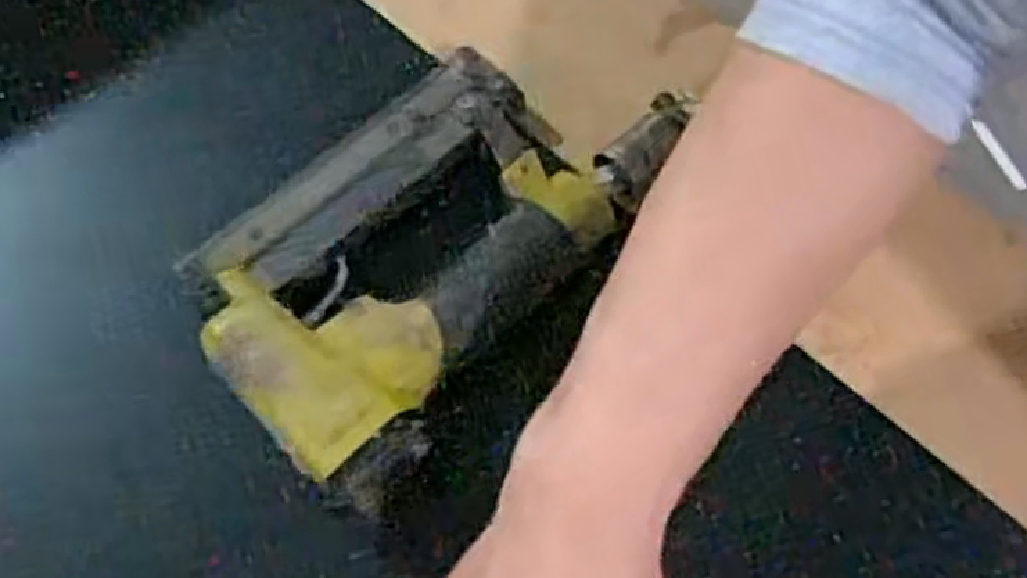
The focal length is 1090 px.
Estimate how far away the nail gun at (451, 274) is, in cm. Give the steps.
Edges: (676, 94), (335, 499)
Physical span ≈ 23.6 cm
Apparent span = √((676 - 335)² + (499 - 94)²) = 529 px
Depth = focal length · physical span / apparent span = 1090 · 23.6 / 529 = 48.6 cm
